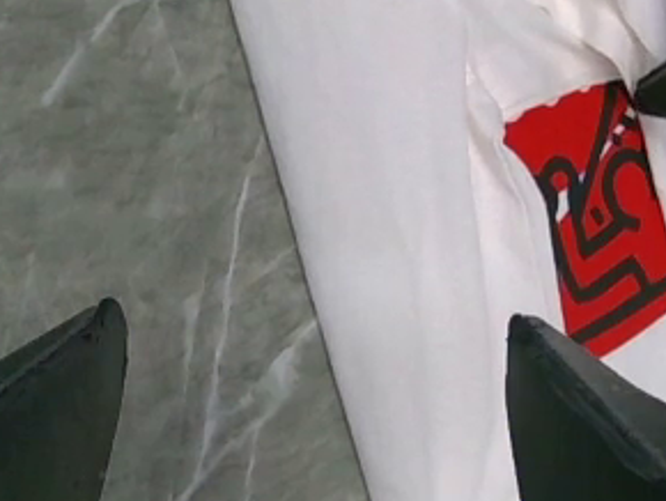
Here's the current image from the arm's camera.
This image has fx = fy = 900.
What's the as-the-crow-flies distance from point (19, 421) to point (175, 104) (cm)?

23.5 centimetres.

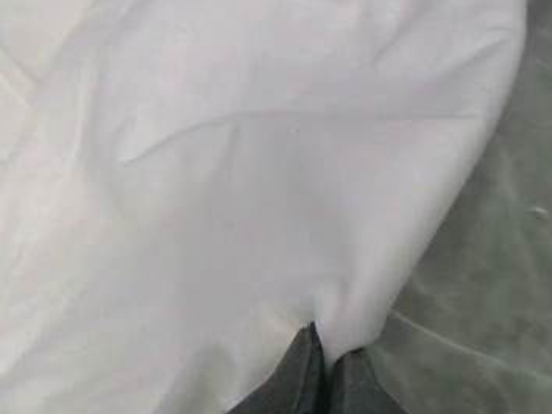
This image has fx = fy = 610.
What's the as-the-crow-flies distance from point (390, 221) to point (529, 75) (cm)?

24.6 centimetres.

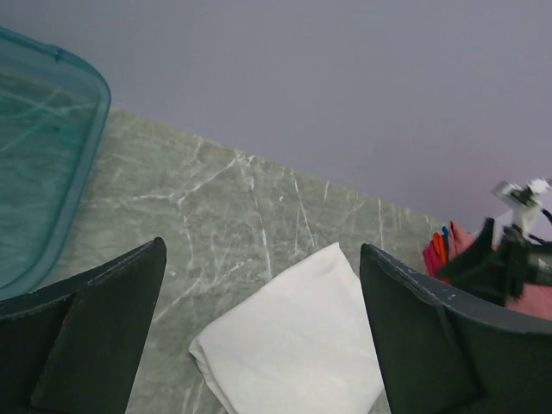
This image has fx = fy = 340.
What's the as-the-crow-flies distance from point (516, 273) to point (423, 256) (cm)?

33.7 centimetres.

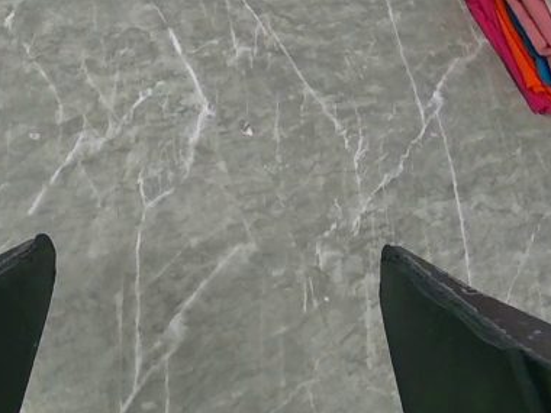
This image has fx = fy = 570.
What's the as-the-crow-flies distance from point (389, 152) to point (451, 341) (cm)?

45.8 centimetres.

